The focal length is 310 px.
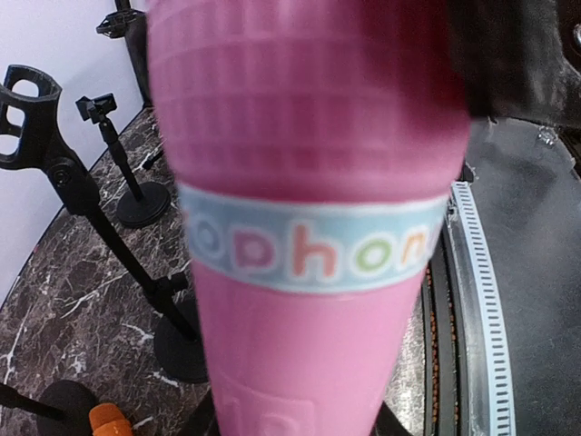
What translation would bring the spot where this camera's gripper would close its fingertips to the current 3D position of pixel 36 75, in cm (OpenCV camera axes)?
(-13.4, -13.1, 2.5)

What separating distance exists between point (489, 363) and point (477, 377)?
2.8 cm

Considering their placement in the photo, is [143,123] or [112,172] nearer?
[112,172]

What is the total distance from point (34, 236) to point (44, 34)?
1.432ft

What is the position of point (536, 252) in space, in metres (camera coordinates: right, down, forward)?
(0.438, 0.058, 0.412)

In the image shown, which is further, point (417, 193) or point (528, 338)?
point (528, 338)

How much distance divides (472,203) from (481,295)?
193 mm

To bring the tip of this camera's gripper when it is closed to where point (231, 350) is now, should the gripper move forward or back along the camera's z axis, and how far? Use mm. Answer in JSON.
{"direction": "back", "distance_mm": 38}

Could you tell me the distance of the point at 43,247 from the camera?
1.622 feet

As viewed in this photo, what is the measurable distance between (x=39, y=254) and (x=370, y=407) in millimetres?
657

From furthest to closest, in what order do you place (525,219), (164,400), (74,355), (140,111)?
1. (140,111)
2. (525,219)
3. (74,355)
4. (164,400)

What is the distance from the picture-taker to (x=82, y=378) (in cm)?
33.2

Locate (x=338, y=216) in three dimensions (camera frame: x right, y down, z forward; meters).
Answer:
(0.008, 0.000, 0.043)

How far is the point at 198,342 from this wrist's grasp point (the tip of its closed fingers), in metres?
0.303

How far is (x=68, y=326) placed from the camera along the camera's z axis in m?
0.384

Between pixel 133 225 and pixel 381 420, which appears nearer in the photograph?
pixel 381 420

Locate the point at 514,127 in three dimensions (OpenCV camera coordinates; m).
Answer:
(0.633, -0.251, 0.666)

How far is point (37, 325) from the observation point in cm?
38.2

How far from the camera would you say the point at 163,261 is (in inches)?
18.16

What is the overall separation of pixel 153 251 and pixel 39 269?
254 mm

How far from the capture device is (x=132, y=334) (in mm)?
379

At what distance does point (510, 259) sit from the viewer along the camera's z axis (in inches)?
16.14

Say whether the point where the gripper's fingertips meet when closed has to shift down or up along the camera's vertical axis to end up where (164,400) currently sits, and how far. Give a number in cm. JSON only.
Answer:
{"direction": "down", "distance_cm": 16.7}

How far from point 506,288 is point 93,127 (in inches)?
36.52

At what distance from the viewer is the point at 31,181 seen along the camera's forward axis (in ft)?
1.625

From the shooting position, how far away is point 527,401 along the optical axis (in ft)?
0.869

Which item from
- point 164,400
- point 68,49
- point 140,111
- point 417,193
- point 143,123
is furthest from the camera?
point 140,111
